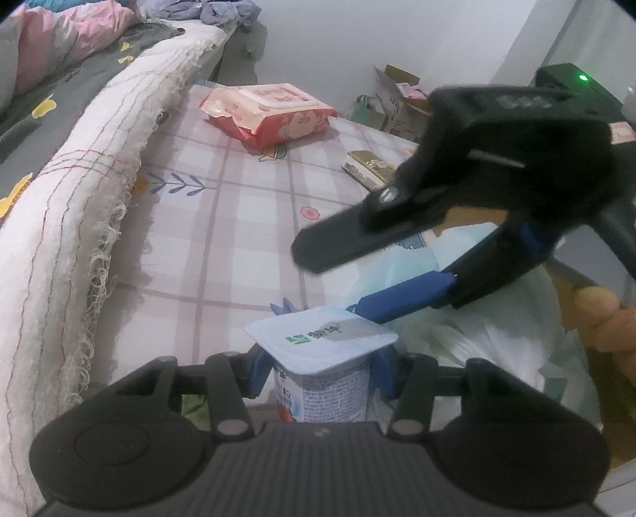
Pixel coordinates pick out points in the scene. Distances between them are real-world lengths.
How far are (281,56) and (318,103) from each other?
4.863 ft

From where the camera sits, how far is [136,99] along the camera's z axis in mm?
221

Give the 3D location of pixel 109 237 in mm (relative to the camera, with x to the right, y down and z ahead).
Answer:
(-135, -23, 152)

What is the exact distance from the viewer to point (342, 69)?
5.063ft

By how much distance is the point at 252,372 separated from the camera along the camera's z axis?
0.334ft

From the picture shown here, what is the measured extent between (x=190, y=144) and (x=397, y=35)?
1.83 m

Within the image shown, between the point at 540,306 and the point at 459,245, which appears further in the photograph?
the point at 459,245

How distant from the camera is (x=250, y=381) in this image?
0.325 ft

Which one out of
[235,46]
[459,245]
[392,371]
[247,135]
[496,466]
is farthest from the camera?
[235,46]

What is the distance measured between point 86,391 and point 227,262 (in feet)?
0.47

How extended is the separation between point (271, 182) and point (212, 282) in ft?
0.49

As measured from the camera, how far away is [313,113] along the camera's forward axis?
381 mm

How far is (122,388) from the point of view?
70 mm

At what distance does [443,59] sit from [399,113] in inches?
22.18

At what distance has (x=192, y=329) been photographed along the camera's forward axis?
0.18 meters

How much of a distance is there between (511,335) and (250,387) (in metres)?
0.15

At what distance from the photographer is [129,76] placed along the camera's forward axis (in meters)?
0.28

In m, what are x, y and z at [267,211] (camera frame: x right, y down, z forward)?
(-0.053, -0.061, 0.281)

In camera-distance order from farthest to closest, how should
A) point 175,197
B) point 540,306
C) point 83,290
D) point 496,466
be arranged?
point 175,197, point 540,306, point 83,290, point 496,466

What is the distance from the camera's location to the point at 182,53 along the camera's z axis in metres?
0.41

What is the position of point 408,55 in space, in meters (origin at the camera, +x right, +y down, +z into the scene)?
(0.563, -1.426, 1.499)

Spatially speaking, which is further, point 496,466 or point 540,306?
point 540,306

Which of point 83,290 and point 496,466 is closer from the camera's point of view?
point 496,466
